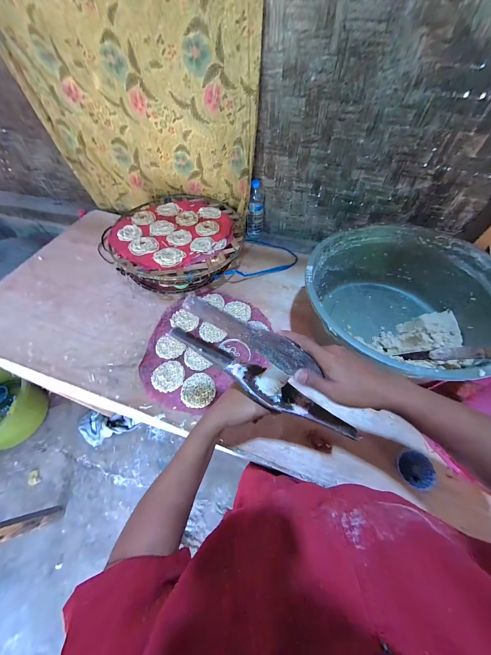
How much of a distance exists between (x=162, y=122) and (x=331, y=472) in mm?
1019

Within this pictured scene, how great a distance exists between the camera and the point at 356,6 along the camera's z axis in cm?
50.0

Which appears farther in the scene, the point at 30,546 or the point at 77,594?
the point at 30,546

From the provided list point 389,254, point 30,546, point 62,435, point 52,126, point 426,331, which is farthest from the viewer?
point 62,435

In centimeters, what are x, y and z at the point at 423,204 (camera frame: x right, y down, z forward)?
(56.5, -39.0, 74.3)

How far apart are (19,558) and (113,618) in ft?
5.189

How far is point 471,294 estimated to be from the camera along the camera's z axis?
0.552 meters

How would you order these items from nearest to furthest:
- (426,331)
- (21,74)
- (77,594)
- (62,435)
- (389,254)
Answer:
(77,594), (426,331), (389,254), (21,74), (62,435)

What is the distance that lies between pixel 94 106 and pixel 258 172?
55.3 cm

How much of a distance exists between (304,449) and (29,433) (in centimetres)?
176.5

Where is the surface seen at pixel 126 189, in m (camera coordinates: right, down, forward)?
(-0.476, -0.555, 0.941)

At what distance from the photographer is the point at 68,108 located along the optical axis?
74.8 centimetres

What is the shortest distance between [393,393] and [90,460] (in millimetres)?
1636

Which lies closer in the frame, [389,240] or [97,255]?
[389,240]

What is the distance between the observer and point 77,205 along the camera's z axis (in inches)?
51.04

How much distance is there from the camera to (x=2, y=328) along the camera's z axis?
0.663 metres

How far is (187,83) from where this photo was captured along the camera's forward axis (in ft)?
2.020

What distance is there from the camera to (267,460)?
1.526 feet

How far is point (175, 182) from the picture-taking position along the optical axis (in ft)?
2.764

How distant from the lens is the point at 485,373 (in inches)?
14.39

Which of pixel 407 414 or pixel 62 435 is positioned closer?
pixel 407 414

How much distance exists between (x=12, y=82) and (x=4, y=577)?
6.837ft

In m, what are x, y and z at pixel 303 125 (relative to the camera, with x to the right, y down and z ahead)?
(0.171, -0.599, 0.695)
